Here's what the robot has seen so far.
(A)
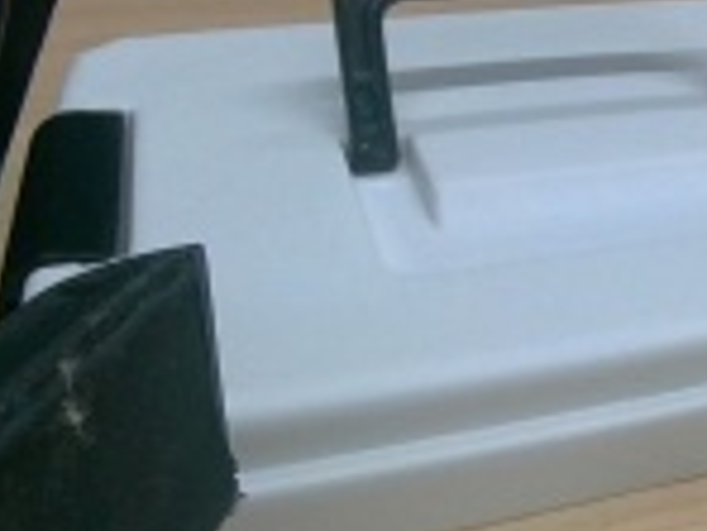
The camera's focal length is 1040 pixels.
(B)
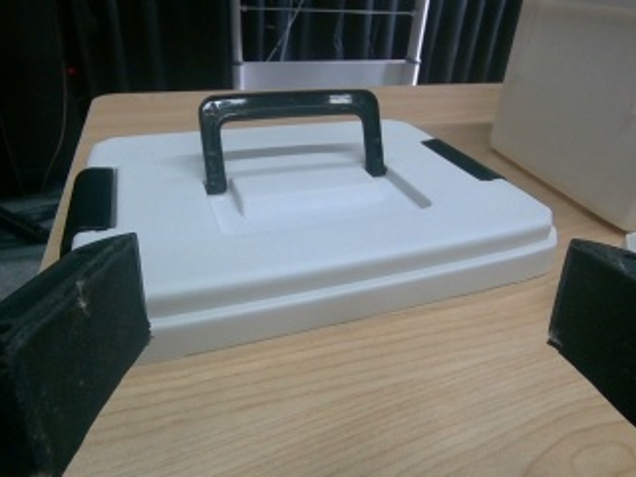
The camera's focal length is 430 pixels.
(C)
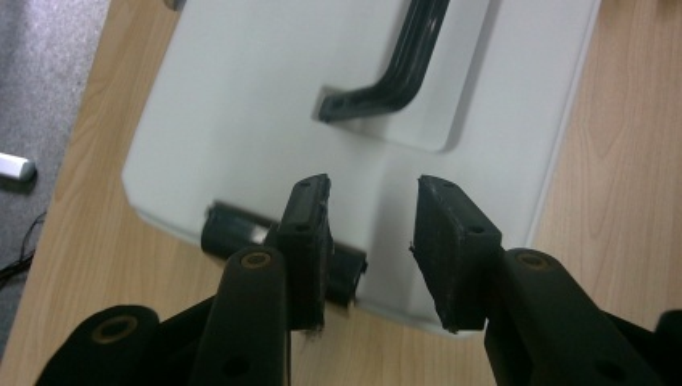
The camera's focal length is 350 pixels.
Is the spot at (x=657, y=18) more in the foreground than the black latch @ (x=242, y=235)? No
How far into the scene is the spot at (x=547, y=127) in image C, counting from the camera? 0.131 m
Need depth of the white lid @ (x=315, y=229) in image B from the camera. 0.199 m
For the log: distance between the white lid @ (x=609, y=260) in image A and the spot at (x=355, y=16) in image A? 0.084 m
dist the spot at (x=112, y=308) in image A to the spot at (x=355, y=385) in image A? 0.088 m
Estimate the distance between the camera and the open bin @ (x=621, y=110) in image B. 0.254 m
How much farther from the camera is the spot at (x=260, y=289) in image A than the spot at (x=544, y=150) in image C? 0.066 m
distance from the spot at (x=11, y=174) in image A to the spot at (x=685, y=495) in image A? 0.188 m
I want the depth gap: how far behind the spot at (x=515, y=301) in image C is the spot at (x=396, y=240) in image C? 0.071 m
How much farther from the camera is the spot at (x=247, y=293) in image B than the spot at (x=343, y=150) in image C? 0.027 m
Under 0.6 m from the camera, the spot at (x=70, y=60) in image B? No
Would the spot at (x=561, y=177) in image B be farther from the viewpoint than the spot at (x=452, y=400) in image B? Yes
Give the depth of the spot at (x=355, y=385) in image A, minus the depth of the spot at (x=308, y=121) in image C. 0.023 m
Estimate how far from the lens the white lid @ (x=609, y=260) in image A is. 0.192 m
